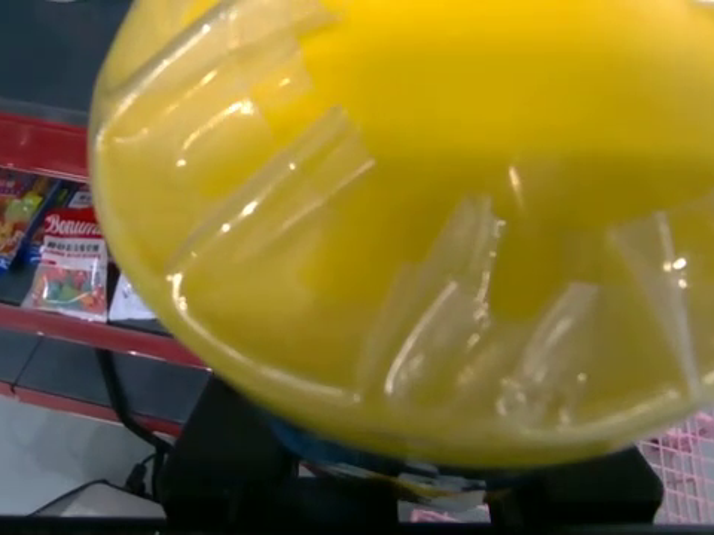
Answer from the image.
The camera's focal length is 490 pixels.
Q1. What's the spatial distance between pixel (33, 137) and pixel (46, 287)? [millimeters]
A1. approx. 450mm

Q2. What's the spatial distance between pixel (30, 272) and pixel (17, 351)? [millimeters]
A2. approx. 475mm

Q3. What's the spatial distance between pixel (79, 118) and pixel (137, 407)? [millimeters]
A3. approx. 846mm

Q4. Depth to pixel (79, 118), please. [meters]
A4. approx. 0.320m

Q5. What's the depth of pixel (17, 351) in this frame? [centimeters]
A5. approx. 106.3cm

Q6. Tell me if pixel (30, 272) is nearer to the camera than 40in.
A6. yes

